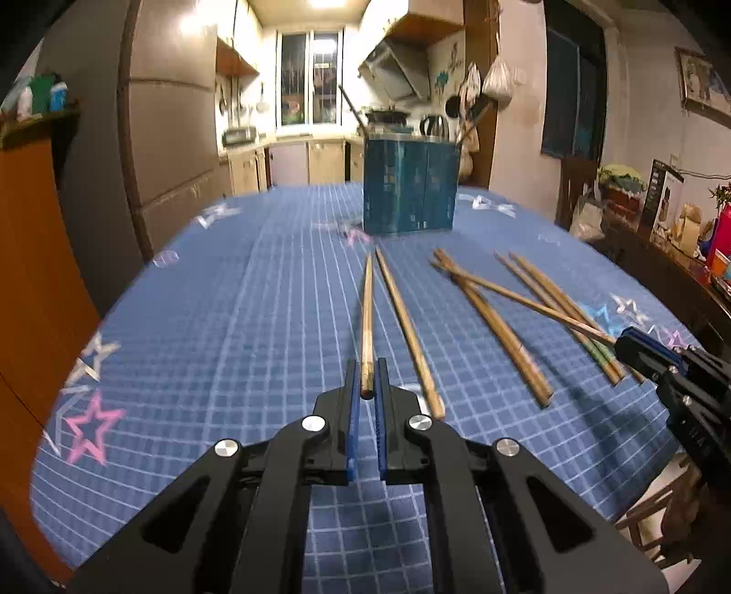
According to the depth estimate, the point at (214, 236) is 39.5cm from the camera.
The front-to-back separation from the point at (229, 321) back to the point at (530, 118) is 87.7cm.
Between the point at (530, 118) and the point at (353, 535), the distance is 175.0cm.
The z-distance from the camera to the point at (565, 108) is 112.9cm.
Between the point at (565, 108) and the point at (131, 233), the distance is 225.2cm.
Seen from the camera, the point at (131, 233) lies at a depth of 52.5cm.
